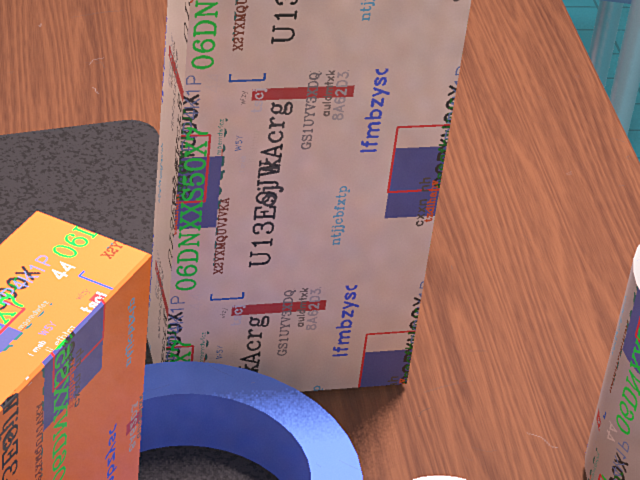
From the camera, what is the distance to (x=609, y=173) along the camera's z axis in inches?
33.27

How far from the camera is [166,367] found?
2.211 ft

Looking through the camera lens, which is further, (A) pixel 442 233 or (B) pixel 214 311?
(A) pixel 442 233

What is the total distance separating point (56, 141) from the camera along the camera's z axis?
2.686ft

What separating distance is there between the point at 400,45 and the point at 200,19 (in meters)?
0.067

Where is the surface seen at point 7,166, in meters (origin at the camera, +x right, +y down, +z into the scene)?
(-0.128, -0.030, 0.801)

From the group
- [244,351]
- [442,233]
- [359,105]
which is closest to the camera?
[359,105]

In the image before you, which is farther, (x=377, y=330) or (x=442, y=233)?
(x=442, y=233)

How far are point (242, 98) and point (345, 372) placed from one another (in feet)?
0.423

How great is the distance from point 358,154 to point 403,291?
6.4cm

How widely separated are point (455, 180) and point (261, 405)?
0.201 meters

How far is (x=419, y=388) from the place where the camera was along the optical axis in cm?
71.8

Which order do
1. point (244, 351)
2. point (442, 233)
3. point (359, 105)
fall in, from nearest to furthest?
point (359, 105) → point (244, 351) → point (442, 233)

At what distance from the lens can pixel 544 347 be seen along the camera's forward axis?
74.5 cm

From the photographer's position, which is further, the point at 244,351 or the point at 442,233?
the point at 442,233

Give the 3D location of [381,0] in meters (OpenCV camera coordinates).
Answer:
(0.019, -0.075, 0.612)

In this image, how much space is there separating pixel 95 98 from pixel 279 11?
0.260 metres

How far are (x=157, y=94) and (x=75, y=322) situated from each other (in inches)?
15.36

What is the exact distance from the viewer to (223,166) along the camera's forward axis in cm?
63.7

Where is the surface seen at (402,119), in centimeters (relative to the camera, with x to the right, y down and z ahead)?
(2.7, -4.0, 64.2)

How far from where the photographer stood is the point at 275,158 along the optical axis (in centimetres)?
64.0

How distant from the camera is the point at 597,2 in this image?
220.5 centimetres

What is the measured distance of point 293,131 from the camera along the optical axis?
2.083 ft
